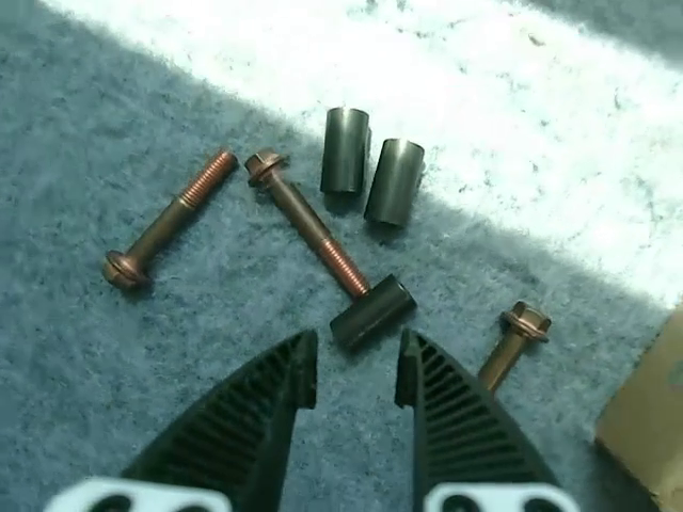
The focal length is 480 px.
A string stretched from the bolt at (304, 220) to the dark sleeve at (371, 312) would measure 48 millimeters.
The dark sleeve at (371, 312) has a width of 18 millimeters.
Based on the photo, the length of the dark sleeve at (371, 312) is estimated at 36 millimeters.
